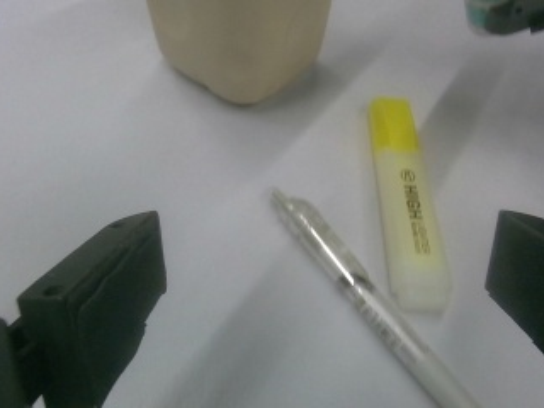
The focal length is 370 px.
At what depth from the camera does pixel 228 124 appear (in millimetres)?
208

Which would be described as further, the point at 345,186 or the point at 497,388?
the point at 345,186

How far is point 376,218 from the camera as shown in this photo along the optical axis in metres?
0.182

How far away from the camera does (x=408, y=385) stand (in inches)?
5.59

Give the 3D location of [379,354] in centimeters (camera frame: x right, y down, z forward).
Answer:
(4.4, 6.1, 14.8)

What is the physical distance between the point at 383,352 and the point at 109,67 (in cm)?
21.6

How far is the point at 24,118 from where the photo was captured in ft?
0.656

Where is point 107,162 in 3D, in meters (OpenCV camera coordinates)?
(-0.082, -0.021, 0.189)

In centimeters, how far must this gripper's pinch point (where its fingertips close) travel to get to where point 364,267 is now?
6.5

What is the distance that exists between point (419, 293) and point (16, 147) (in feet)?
0.669

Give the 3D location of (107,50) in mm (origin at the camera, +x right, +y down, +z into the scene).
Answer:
(-102, -96, 233)

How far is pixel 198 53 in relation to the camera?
19.0 centimetres

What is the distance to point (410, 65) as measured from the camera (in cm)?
24.9

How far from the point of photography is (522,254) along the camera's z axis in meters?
0.079

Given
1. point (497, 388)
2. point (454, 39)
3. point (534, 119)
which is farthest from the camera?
point (454, 39)

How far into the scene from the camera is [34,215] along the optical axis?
171mm

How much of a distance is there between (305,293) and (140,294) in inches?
3.66

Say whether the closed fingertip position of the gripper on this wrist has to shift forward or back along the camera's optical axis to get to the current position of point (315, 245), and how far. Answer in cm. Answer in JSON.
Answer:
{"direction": "forward", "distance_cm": 5.1}

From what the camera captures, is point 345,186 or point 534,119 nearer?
point 345,186

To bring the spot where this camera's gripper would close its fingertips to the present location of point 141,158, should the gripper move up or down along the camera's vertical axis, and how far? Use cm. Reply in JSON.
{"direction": "up", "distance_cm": 3.1}

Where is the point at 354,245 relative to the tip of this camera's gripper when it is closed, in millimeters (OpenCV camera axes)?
(24, 12, 60)

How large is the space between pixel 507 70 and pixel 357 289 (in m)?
0.214

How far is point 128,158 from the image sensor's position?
19.1 cm

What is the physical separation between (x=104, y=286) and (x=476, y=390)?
0.148 m

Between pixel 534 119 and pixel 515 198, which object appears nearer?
pixel 515 198

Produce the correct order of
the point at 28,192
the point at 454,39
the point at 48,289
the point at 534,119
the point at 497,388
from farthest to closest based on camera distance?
the point at 454,39 > the point at 534,119 > the point at 28,192 > the point at 497,388 > the point at 48,289

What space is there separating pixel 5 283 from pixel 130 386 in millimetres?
68
